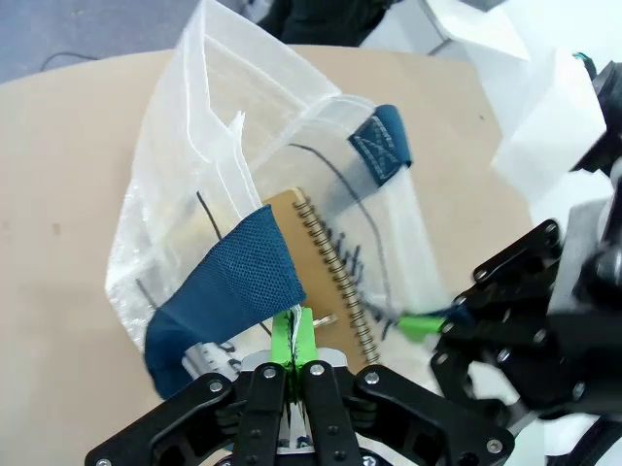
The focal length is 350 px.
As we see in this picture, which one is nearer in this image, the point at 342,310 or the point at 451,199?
the point at 342,310

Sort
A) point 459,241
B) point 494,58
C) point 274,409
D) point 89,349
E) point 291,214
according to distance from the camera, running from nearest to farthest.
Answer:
point 274,409, point 291,214, point 89,349, point 459,241, point 494,58

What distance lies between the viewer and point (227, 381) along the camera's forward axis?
10.3 centimetres

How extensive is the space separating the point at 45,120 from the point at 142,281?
8.54 inches

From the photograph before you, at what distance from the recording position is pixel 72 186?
0.959ft

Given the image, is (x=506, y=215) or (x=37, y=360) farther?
(x=506, y=215)

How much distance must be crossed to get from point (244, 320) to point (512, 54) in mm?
1065

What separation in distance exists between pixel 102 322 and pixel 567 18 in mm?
1292

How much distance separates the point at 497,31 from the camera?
30.69 inches

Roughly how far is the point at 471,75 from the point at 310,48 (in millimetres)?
405

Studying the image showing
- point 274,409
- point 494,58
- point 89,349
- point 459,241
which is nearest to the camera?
point 274,409

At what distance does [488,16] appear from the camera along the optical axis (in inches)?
30.76

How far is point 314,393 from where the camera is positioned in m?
0.096

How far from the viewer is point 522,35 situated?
84.3 cm

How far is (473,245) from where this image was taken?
21.34 inches

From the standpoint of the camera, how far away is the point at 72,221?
28.8 cm

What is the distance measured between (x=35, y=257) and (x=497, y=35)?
1116mm

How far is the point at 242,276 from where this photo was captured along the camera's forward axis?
123 millimetres

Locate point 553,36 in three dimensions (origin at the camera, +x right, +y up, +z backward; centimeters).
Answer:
(71.7, 65.6, -75.7)

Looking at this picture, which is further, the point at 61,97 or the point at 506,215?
the point at 506,215

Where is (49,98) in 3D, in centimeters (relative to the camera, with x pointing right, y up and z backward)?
(-29.9, 17.0, -28.4)

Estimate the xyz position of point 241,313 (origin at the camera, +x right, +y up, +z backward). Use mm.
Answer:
(-29, -23, -129)

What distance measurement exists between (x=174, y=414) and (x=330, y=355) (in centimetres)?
5.8
